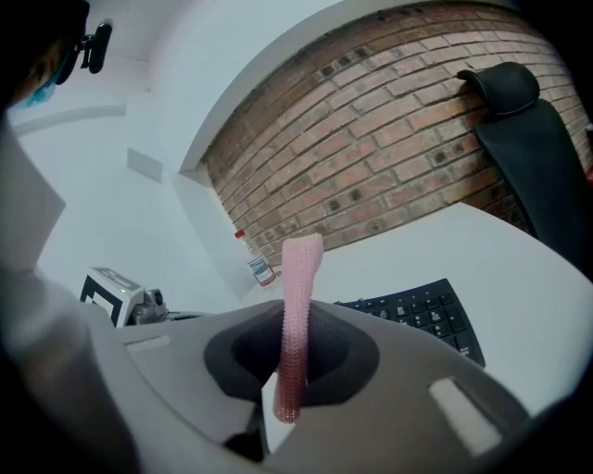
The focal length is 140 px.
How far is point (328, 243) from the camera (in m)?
0.51
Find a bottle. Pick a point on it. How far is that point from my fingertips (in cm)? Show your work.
Where the fingertips would meet: pixel (289, 297), depth ≈ 10.7 cm
Bottle: pixel (260, 267), depth ≈ 41.7 cm
Forward = object depth - fingertip depth = 41.7 - 10.7 = 31.0 cm
Right of the fingertips ≈ -10.9 cm
Down from the fingertips ≈ 5.4 cm
Total distance = √(forward² + right² + down²) = √(31.0² + (-10.9)² + 5.4²) = 33.3 cm
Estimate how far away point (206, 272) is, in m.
0.54
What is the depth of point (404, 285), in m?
0.20
